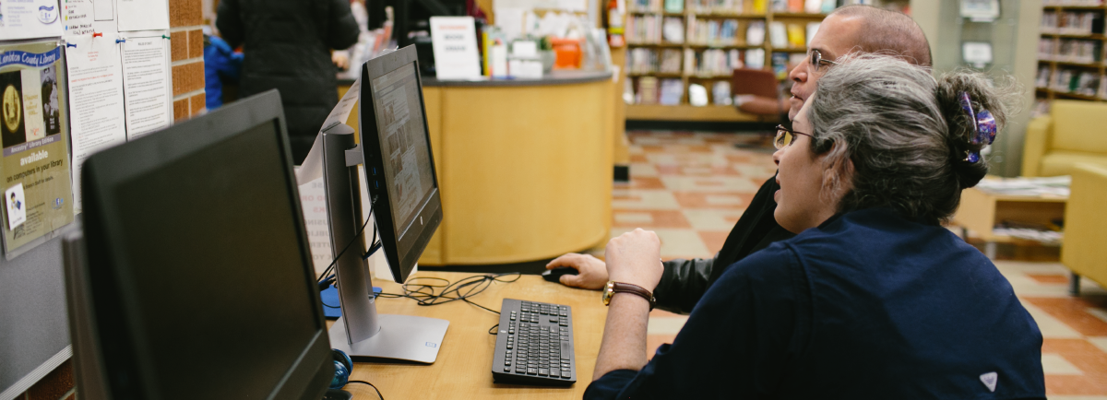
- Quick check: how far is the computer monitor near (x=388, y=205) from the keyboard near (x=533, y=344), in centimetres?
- around 38.5 cm
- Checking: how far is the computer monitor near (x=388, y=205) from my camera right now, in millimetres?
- around 1699 mm
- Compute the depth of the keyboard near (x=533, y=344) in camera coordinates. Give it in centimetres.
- around 187.0 cm
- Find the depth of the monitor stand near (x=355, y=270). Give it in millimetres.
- around 1832 mm
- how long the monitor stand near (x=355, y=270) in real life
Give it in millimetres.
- around 421 mm
